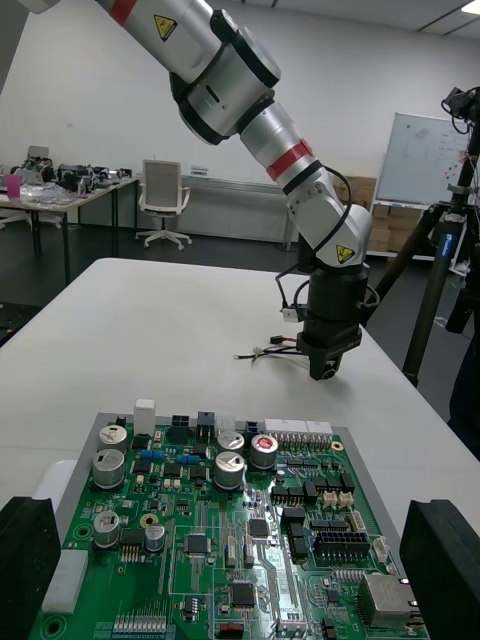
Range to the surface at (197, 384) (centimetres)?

61.6 cm from the camera.

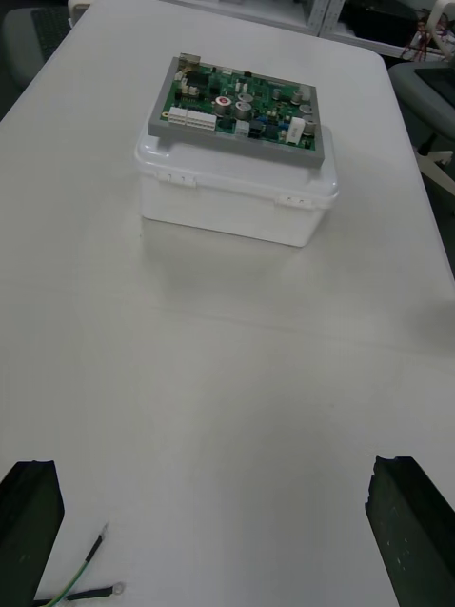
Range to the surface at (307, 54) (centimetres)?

94.0 cm from the camera.

